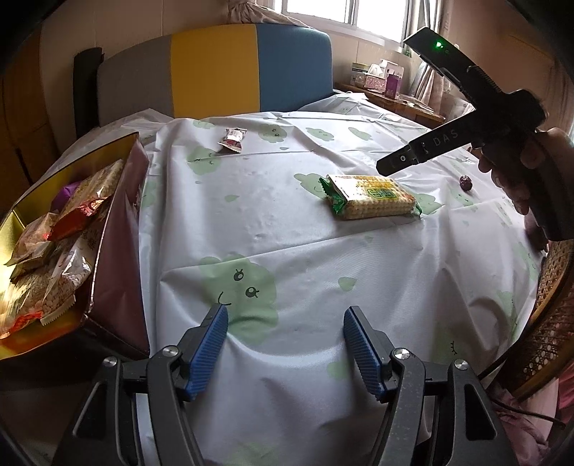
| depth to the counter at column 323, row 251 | 158 mm |
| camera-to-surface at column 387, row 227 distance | 182 mm |
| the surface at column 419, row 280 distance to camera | 143 mm |
